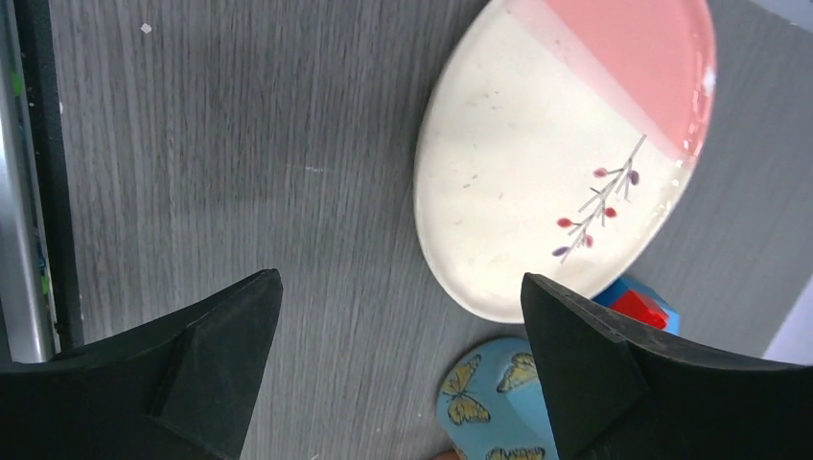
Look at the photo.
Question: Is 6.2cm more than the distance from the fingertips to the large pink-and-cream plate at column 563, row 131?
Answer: no

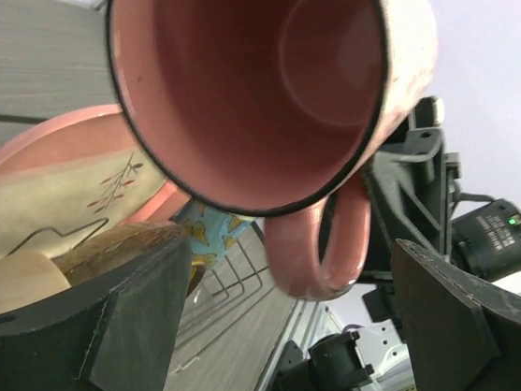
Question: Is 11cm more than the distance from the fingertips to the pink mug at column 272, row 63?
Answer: yes

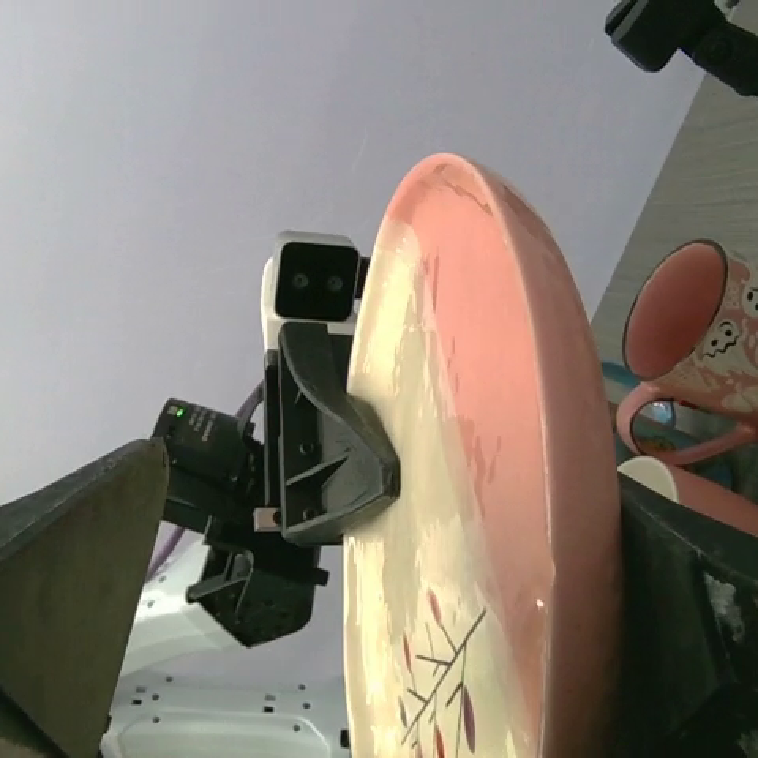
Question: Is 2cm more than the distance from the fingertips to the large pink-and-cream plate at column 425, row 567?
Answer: no

